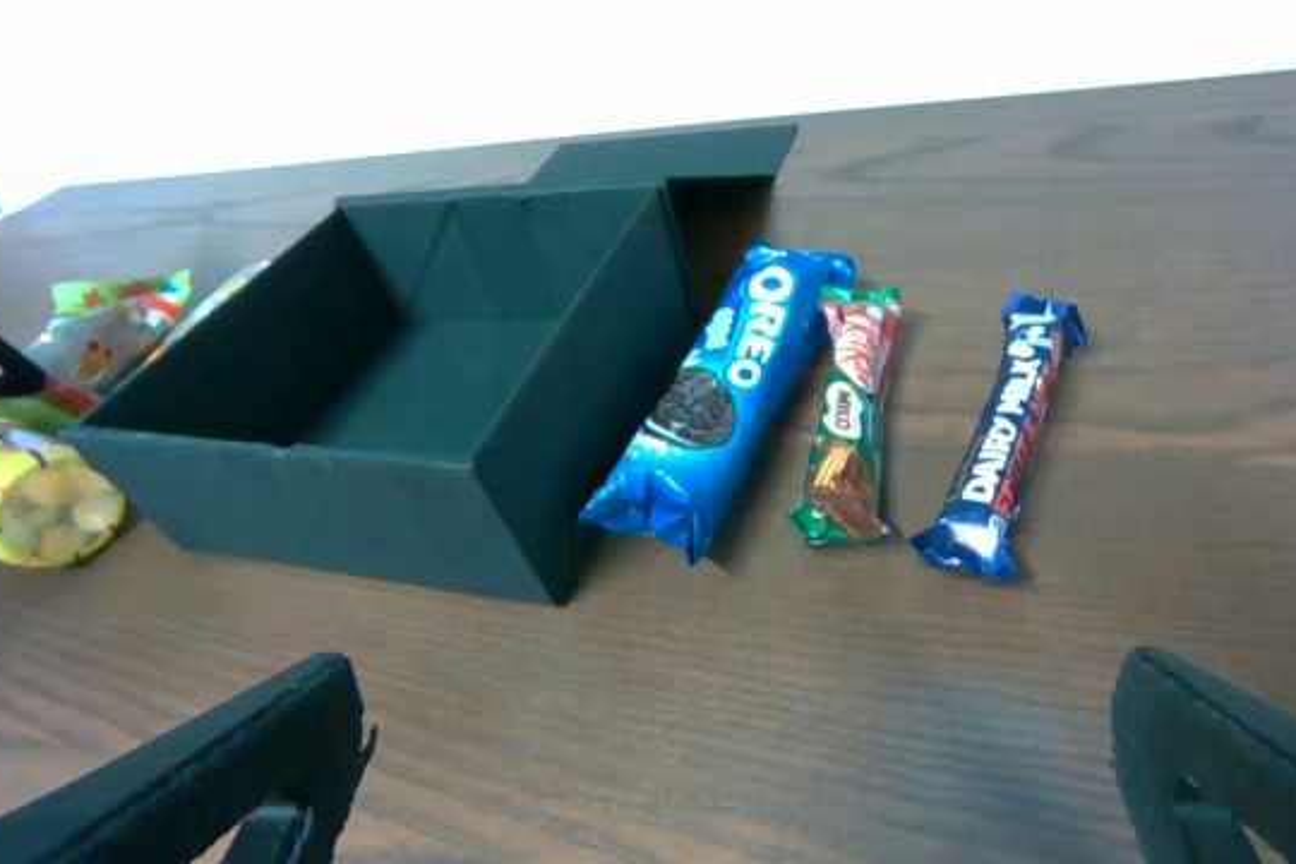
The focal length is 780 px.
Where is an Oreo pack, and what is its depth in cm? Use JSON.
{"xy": [666, 493], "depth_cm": 27.3}
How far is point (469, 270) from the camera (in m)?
0.42
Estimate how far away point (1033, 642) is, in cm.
24.6
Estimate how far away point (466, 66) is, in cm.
63.6
